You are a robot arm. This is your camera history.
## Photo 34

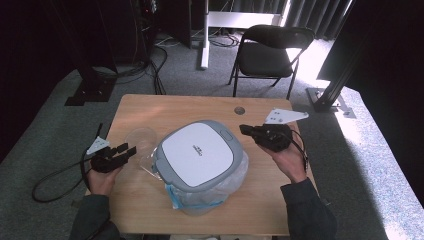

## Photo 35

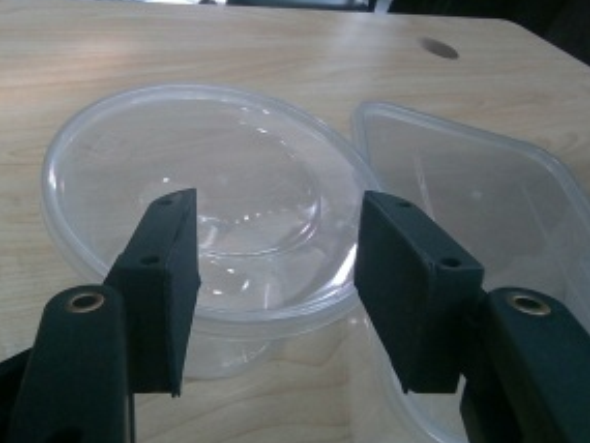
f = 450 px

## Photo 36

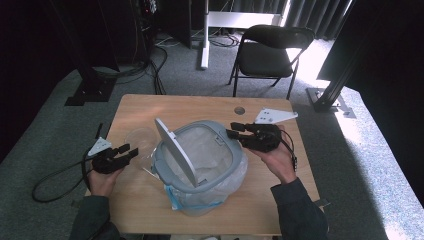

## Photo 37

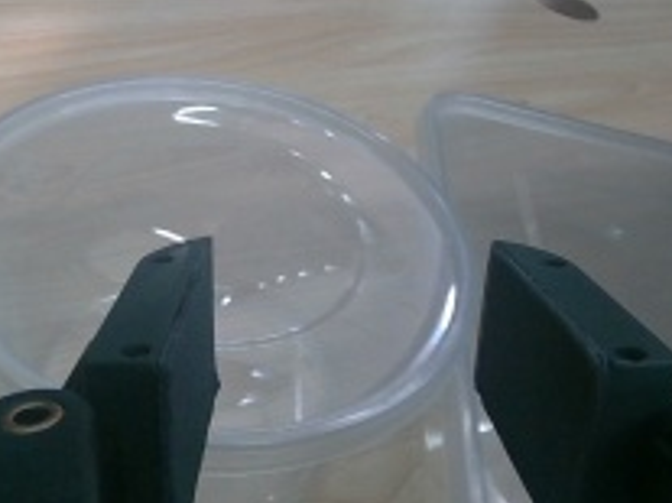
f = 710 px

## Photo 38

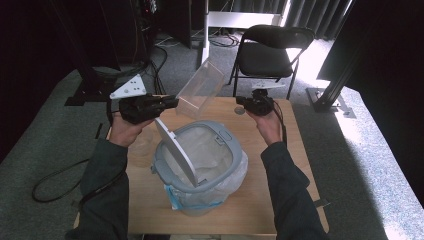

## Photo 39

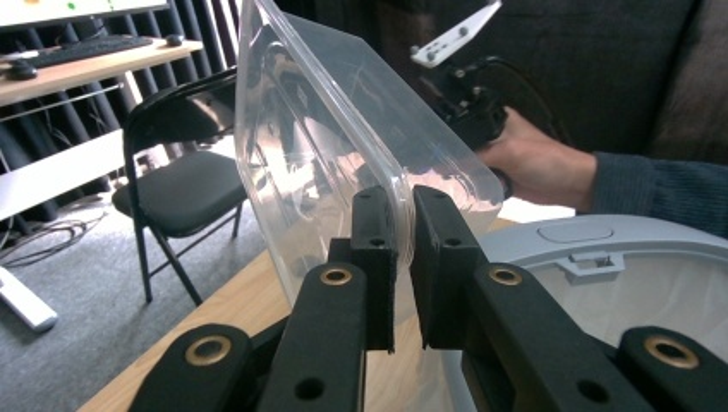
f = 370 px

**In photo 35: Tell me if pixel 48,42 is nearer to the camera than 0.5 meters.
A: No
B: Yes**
B

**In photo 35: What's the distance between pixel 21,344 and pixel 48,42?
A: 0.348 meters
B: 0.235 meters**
B

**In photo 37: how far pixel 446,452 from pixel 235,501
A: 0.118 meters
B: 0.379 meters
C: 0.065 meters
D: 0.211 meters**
C

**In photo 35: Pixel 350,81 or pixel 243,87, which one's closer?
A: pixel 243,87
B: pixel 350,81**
A

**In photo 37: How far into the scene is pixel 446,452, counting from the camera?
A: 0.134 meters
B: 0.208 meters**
B

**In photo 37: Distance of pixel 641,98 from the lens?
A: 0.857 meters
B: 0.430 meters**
B

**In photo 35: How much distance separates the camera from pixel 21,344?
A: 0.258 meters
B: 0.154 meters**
B

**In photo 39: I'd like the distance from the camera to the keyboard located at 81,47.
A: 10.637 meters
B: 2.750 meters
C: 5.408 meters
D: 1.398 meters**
D

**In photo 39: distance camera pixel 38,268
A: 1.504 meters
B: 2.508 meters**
A

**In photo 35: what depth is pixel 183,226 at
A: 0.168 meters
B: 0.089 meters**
B

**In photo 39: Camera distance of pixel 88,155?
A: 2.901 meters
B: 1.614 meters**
B

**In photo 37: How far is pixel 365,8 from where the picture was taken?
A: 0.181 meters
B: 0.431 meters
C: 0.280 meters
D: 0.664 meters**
B

